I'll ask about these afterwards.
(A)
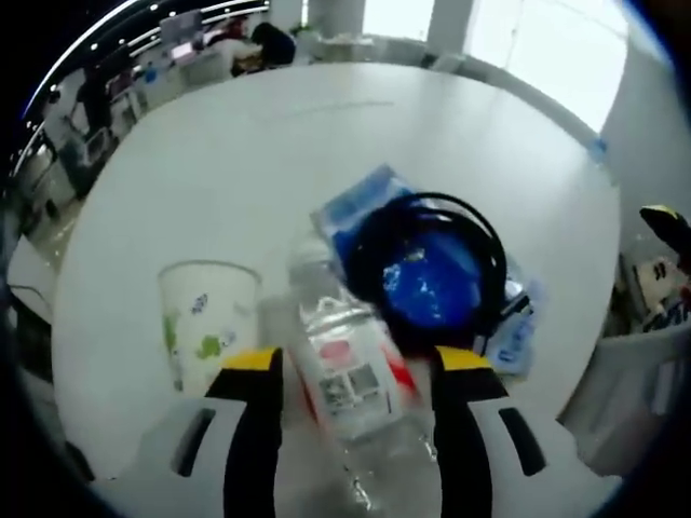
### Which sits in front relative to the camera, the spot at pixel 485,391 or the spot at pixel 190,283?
the spot at pixel 485,391

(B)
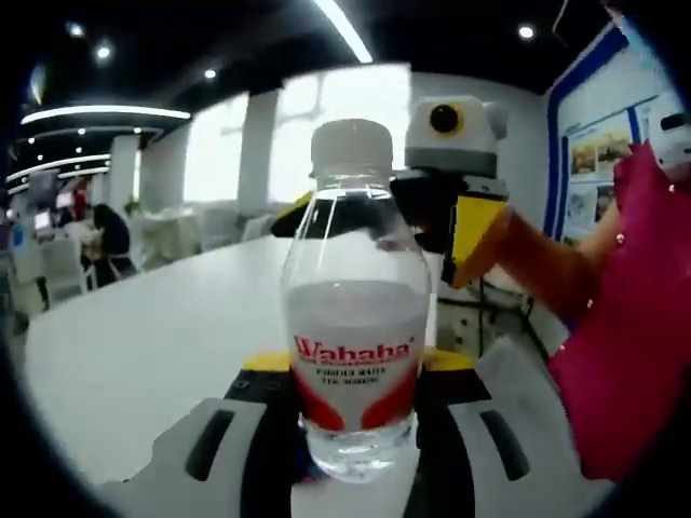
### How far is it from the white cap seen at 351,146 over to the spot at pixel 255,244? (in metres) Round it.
1.44 metres

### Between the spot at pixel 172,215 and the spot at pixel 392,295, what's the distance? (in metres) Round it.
3.55 metres

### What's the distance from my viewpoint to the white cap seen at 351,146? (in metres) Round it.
0.08 metres

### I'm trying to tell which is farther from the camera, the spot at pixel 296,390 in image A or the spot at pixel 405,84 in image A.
the spot at pixel 405,84 in image A

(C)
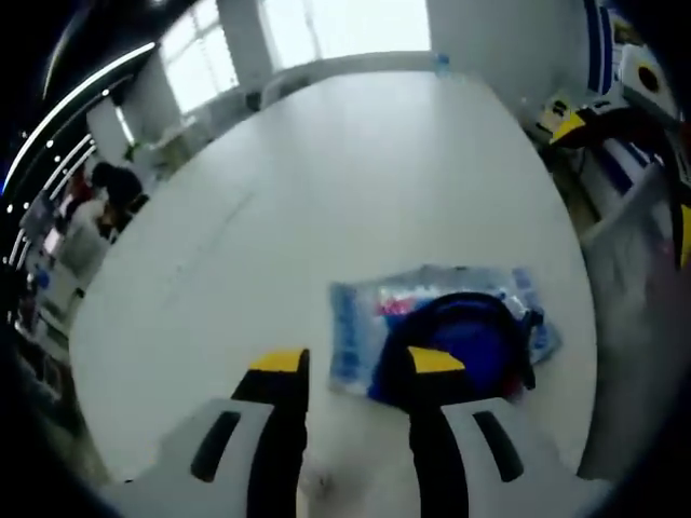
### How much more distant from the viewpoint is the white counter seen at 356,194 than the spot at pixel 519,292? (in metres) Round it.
0.16 metres

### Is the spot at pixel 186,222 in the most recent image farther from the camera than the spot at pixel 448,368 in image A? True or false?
true

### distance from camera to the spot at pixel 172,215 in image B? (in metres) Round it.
2.44 metres

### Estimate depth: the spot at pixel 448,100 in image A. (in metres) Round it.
0.52 metres

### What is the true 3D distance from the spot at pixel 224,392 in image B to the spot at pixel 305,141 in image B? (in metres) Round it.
2.80 metres

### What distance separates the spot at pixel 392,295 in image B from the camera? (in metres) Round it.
0.07 metres

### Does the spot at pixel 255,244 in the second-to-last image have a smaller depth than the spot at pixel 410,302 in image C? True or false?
false

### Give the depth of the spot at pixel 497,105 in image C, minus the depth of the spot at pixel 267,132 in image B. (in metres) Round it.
-2.05 metres

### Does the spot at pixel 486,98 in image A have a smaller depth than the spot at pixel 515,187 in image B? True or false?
true

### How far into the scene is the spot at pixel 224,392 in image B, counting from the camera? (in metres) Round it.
0.31 metres

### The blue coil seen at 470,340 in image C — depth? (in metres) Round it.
0.15 metres

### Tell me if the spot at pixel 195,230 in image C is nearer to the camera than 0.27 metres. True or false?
false

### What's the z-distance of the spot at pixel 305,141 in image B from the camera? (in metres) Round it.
2.56 metres

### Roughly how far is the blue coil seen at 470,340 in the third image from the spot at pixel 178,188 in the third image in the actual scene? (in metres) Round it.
0.82 metres

